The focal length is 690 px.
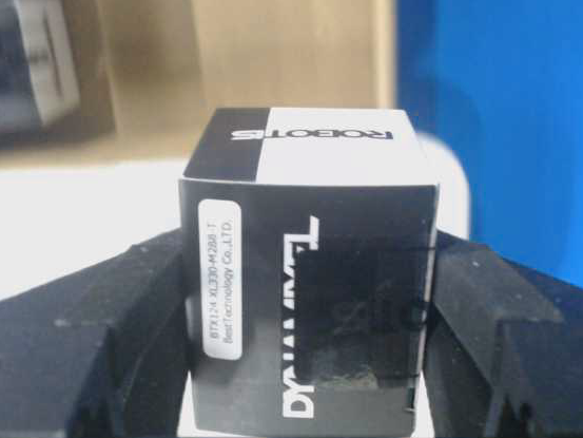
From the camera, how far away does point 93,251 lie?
39.9 centimetres

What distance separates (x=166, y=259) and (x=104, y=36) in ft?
0.876

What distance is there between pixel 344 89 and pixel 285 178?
242 millimetres

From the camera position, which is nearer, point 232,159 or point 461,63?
point 232,159

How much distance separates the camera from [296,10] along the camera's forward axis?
0.350 m

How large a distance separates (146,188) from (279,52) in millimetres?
106

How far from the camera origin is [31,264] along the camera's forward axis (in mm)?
403

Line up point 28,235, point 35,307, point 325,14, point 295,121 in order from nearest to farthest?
point 35,307, point 295,121, point 325,14, point 28,235

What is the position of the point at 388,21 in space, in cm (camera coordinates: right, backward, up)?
(4.0, -28.4, 8.1)

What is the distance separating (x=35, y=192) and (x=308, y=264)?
0.297 m

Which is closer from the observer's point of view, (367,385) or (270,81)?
(367,385)

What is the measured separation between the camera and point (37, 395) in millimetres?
78

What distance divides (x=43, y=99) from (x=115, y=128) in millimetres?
55

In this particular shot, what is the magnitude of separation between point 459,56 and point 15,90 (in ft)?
0.719

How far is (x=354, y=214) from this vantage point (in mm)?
128

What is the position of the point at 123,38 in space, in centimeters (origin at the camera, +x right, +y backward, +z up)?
(-8.8, -35.8, 9.4)

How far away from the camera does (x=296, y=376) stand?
5.60 inches

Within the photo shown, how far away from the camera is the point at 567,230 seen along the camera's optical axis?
38.6 cm

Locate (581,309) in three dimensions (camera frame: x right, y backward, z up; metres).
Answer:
(0.041, -0.097, -0.013)

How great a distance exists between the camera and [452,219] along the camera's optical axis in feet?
1.157

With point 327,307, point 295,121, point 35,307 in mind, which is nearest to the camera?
point 35,307

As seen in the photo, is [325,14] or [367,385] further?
[325,14]

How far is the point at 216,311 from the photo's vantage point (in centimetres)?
13.7
